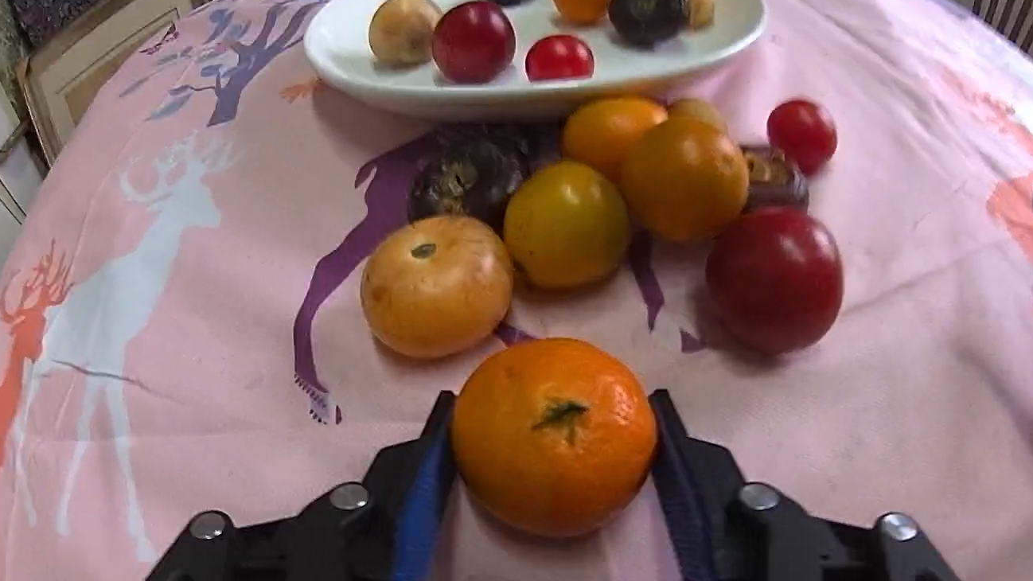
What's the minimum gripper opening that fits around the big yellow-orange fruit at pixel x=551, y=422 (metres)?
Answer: 0.04 metres.
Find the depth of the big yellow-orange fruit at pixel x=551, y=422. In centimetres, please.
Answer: 9 centimetres.
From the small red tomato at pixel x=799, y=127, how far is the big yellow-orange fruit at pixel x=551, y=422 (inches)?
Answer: 6 inches.
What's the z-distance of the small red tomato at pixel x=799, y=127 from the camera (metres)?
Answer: 0.17 metres.
